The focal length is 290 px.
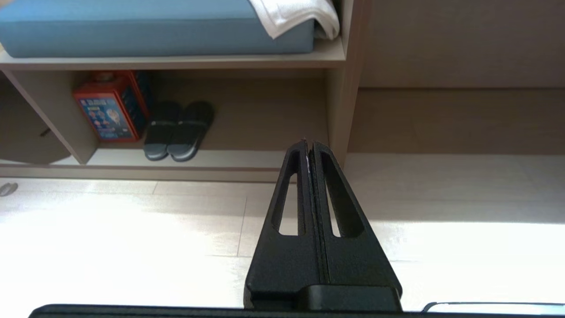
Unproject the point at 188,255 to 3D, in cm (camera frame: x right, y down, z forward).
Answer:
(-26.0, 25.9, 77.6)

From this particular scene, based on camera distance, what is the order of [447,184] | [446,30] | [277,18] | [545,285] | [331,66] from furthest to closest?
1. [446,30]
2. [447,184]
3. [545,285]
4. [331,66]
5. [277,18]

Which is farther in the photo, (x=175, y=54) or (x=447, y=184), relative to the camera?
(x=447, y=184)

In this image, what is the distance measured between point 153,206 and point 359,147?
0.71m

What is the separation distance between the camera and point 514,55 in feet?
3.63

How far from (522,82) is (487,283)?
36.47 inches

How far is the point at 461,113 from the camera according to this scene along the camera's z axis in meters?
1.11

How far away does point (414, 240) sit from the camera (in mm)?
786

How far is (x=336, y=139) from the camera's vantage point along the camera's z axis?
0.78 m

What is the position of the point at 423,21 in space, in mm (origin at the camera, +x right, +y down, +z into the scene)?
(507, -505, 1039)

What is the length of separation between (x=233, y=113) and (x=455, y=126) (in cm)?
83.1

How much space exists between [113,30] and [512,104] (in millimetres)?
1378

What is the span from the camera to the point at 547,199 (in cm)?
85.2

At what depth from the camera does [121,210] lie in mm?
879

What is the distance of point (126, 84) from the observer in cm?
90.4

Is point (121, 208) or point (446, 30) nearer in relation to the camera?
point (121, 208)

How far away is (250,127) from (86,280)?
2.110ft

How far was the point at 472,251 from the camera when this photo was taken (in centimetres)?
75.9

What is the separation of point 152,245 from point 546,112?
147.5cm

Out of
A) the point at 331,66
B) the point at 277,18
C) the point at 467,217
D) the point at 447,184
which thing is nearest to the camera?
the point at 277,18

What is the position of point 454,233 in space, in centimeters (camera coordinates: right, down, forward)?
(47.5, 20.3, 79.3)

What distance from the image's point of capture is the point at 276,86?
1151mm
